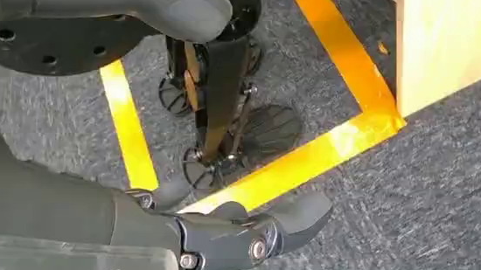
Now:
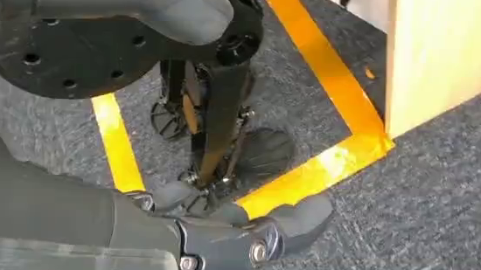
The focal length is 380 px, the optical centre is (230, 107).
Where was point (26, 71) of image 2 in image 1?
[2, 47]
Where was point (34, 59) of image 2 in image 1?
[9, 35]
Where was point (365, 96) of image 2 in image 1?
[377, 72]
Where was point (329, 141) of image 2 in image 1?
[338, 119]
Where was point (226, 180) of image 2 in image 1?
[231, 157]
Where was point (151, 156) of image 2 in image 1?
[159, 132]
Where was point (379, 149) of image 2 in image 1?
[390, 127]
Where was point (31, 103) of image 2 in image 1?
[43, 78]
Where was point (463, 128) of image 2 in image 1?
[480, 107]
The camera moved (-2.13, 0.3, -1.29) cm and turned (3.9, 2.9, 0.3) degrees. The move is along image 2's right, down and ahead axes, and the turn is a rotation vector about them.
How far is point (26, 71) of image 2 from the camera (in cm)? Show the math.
Match in image 1: (2, 47)
Lens distortion: small
Corrected for the turn = (2, 47) rotated by (-3.9, -2.9, -0.3) degrees = (-23, 73)
Parallax in x = -23 - 26 = -49 px
Pixels from centre = -23 - 230 = -253 px
Depth = (focal length × move right - pixels from centre × move ahead) / parallax = (380 × (-2.13) - (-253) × (-1.29)) / (-49) = (-809.4 - 326.37) / (-49) = -1135.77 / (-49) = 23.2 cm
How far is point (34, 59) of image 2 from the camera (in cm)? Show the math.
Match in image 1: (9, 35)
Lens distortion: small
Corrected for the turn = (9, 35) rotated by (-3.9, -2.9, -0.3) degrees = (-15, 61)
Parallax in x = -15 - 34 = -49 px
Pixels from centre = -15 - 230 = -245 px
Depth = (focal length × move right - pixels from centre × move ahead) / parallax = (380 × (-2.13) - (-245) × (-1.29)) / (-49) = (-809.4 - 316.05) / (-49) = -1125.45 / (-49) = 23.0 cm
